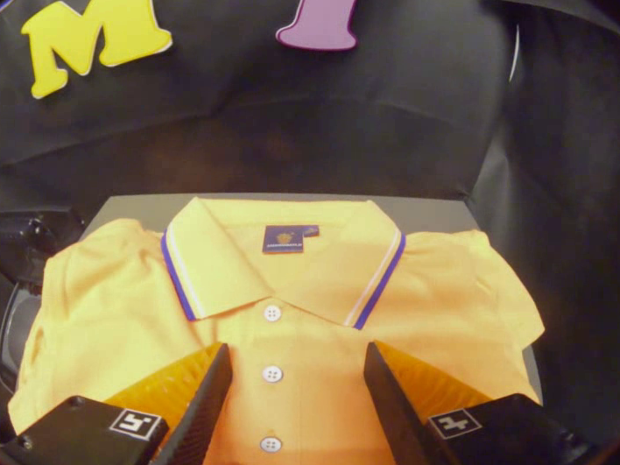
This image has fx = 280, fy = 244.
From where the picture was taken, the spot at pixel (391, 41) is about 0.38 metres away.
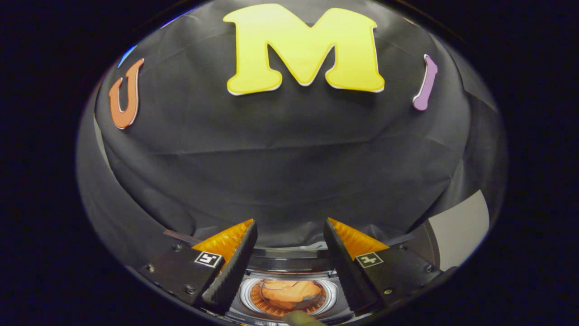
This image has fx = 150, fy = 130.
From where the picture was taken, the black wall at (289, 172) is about 0.48 metres away.
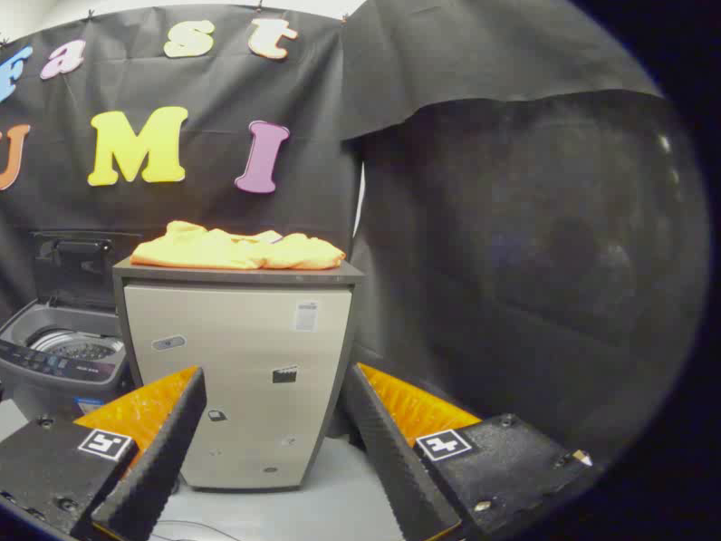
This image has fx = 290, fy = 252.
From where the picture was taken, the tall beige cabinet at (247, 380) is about 0.46 metres away.
